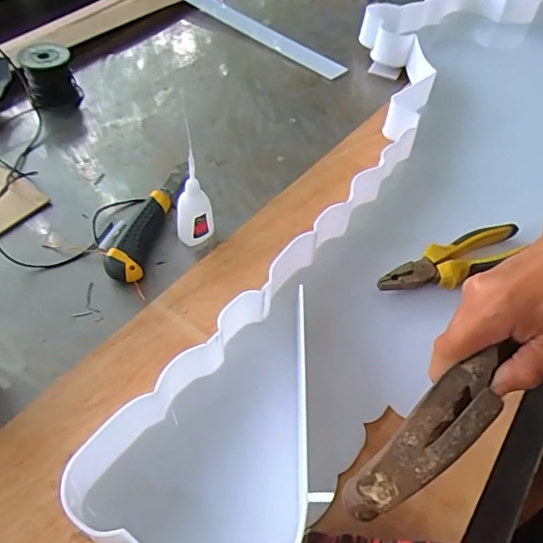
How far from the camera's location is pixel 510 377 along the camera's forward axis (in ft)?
1.062

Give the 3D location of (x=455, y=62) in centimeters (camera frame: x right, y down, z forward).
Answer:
(37.9, -43.0, 100.4)

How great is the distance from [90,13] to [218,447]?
31.83 inches

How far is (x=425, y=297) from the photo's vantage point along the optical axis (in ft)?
1.666

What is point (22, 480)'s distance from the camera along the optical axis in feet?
1.223

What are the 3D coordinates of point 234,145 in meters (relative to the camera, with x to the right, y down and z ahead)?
(-0.052, -0.178, 0.690)

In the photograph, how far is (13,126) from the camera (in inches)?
26.46

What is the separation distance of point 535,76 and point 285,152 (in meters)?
0.800

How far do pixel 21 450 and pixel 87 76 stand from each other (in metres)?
0.592

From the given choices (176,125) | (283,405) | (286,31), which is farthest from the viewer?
(286,31)

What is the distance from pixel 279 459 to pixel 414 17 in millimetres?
847

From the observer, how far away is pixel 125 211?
1.933 ft

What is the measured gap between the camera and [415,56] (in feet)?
2.671

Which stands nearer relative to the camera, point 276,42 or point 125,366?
point 125,366

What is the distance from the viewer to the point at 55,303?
50.2 centimetres

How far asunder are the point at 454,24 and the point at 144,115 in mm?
662

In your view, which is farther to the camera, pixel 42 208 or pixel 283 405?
pixel 42 208

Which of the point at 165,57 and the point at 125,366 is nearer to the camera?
the point at 125,366

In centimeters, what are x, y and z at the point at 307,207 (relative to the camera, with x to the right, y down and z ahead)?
(4.4, -7.8, 59.8)

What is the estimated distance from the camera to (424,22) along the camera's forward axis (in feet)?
3.097

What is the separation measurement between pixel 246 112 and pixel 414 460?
0.608m

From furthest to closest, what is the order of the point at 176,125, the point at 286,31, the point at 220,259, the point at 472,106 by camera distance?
the point at 472,106
the point at 286,31
the point at 176,125
the point at 220,259

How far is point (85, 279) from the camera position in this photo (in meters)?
0.522
